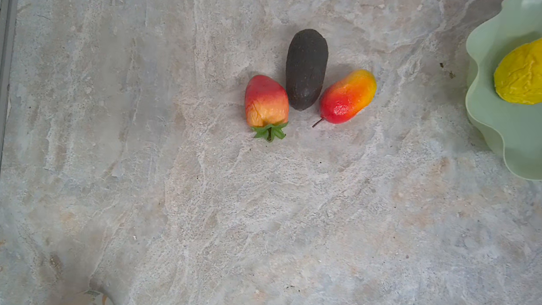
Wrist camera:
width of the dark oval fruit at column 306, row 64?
46 millimeters.

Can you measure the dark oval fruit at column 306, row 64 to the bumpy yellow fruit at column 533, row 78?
274 millimeters.

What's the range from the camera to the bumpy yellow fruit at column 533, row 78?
354 millimeters.

